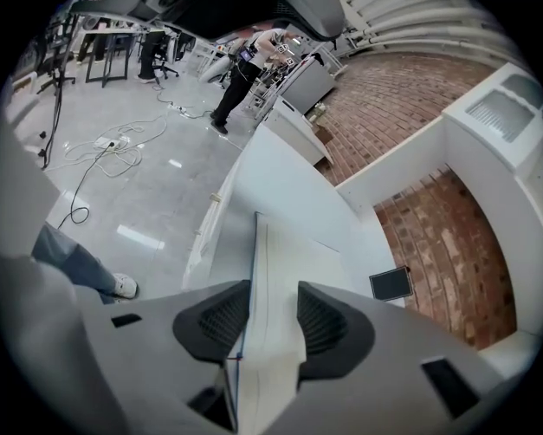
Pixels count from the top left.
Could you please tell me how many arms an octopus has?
An octopus has eight arms.

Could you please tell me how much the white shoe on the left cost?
I'm afraid the photo can't show what the shoe cost.

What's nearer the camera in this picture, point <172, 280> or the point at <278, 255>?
the point at <278, 255>

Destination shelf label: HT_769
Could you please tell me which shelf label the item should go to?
Shelf label HT_769.

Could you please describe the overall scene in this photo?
This is a wide-angle view of an indoor workspace with a shiny grey floor, loose cables, tables and equipment. White panels or furniture stand in the middle, with a brick-patterned surface on the right. A person in dark trousers is standing near the equipment in the background.

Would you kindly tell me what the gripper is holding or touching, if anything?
A long, pale, flat strip lies between the gripper's dark fingers, though I can't tell for certain whether they are gripping it.

